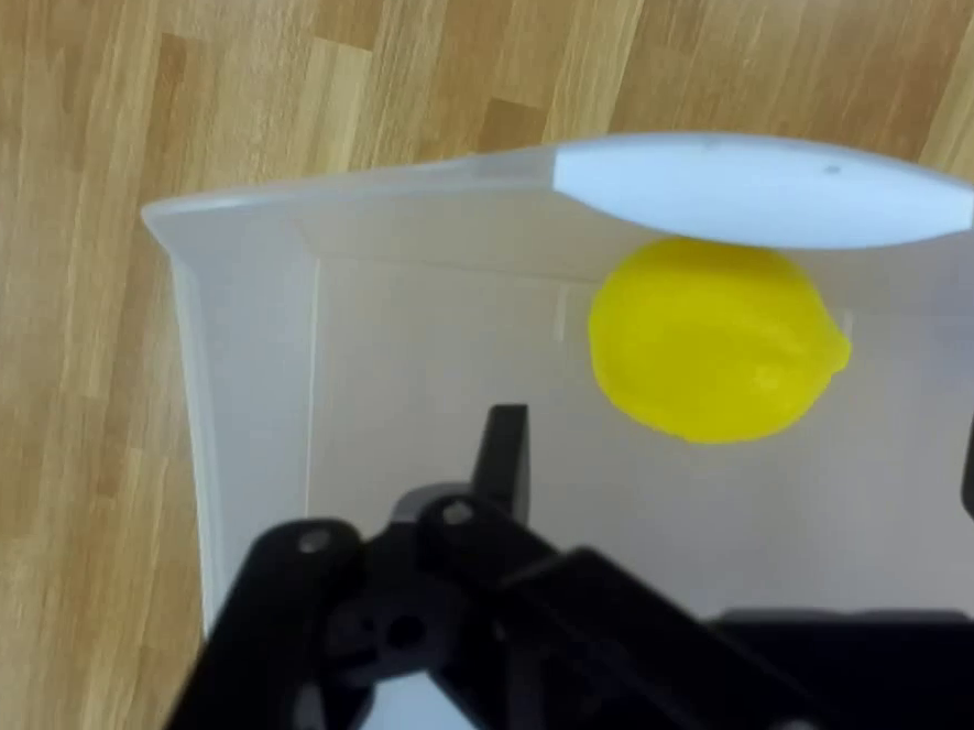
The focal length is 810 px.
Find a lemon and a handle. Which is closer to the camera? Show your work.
Lemon: pixel (712, 344), depth ~ 20.0 cm
Handle: pixel (763, 193), depth ~ 15.3 cm
Comparison: 15.3 < 20.0
Closer to the camera: handle
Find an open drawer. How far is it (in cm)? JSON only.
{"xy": [404, 400], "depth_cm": 23.9}
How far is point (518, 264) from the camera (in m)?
0.226
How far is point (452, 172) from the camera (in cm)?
15.7
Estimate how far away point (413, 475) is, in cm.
24.5
